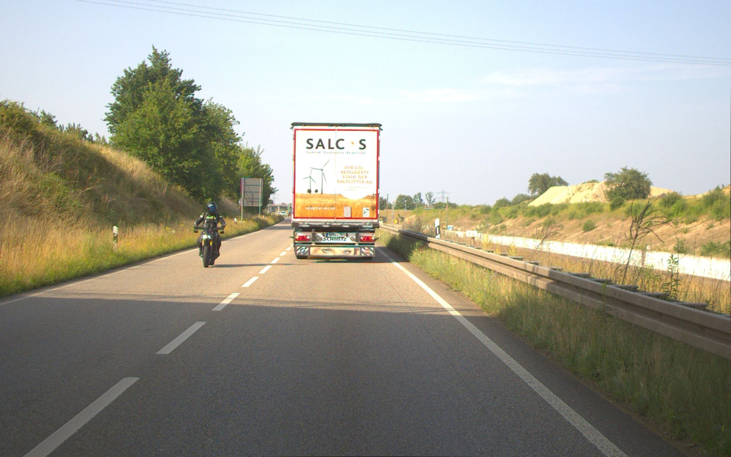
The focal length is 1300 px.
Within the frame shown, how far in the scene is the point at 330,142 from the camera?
37.1 m

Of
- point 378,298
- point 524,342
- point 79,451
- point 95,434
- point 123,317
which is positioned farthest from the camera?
point 378,298

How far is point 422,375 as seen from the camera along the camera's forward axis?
12.3 meters

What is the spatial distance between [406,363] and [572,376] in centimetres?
180

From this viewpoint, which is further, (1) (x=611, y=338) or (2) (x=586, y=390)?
(1) (x=611, y=338)

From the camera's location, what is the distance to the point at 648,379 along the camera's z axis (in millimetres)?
10695

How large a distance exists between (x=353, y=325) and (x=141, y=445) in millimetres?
9211

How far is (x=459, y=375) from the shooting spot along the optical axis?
1235 centimetres

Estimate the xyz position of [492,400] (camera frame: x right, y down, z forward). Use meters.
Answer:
(1.07, 1.44, 10.69)

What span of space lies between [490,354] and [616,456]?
224 inches

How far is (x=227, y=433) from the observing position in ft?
29.6

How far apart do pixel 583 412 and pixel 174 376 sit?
3923mm

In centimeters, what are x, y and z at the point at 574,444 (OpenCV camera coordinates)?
(139, 145, 861)

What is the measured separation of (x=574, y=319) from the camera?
14.3m

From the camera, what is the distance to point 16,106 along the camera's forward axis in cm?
6149

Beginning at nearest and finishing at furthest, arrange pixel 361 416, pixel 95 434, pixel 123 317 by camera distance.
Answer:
pixel 95 434 → pixel 361 416 → pixel 123 317

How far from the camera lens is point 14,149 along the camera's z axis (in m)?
49.4

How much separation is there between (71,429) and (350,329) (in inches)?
314

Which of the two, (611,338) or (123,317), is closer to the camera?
(611,338)

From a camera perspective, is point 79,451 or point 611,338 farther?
point 611,338

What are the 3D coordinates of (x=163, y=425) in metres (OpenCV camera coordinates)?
(-1.42, 1.42, 9.26)

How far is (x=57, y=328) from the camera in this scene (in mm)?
16739

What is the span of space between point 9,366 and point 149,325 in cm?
468
